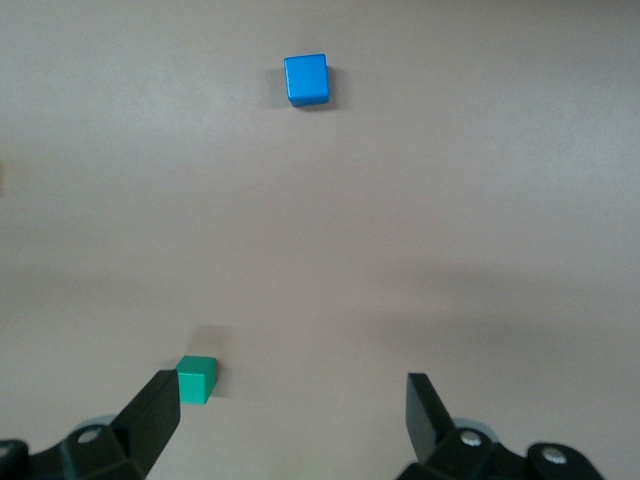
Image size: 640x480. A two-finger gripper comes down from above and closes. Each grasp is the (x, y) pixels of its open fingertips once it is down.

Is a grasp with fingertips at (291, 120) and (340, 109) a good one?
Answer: No

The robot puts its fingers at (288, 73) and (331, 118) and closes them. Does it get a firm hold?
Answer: No

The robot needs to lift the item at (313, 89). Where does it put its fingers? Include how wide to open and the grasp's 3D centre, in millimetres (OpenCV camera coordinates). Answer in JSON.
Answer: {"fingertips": [[280, 85], [336, 79]], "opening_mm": 73, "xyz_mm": [-18, -203, 493]}

